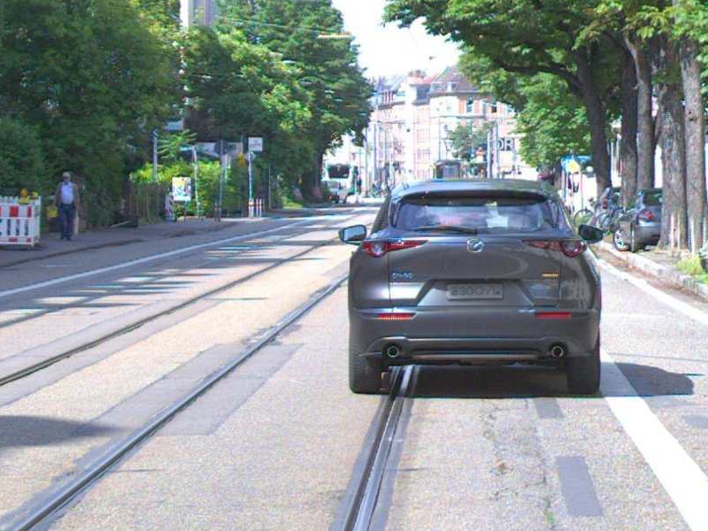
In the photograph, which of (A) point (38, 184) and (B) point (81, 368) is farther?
(A) point (38, 184)

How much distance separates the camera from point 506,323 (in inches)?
799

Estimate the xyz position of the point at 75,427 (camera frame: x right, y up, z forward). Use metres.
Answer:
(-1.69, -0.97, 18.50)

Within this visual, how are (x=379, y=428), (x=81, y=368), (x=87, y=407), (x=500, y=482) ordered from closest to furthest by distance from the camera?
(x=500, y=482), (x=379, y=428), (x=87, y=407), (x=81, y=368)

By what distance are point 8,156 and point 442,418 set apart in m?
58.2

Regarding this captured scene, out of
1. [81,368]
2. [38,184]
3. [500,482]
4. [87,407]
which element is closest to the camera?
[500,482]

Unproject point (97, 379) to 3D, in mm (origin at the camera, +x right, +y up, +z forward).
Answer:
(-1928, -847, 22933)

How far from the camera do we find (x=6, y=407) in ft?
66.2

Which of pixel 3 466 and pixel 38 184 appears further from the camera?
pixel 38 184

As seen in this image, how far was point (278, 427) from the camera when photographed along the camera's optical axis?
18.4 m

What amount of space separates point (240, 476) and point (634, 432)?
332 cm

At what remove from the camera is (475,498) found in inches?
564

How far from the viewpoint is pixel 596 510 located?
13.6 meters

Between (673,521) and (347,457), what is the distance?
3.47 metres

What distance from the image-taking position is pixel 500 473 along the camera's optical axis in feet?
50.8

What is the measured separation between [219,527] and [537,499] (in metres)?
1.92

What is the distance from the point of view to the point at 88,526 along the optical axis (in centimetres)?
1312

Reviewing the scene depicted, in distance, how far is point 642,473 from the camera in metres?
15.5

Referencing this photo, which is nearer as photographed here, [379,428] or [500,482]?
[500,482]

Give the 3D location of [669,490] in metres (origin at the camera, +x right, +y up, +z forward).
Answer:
(1.52, -1.08, 14.59)

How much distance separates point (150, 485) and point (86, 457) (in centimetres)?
166

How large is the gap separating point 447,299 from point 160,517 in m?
7.08

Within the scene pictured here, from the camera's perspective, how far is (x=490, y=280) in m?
20.4
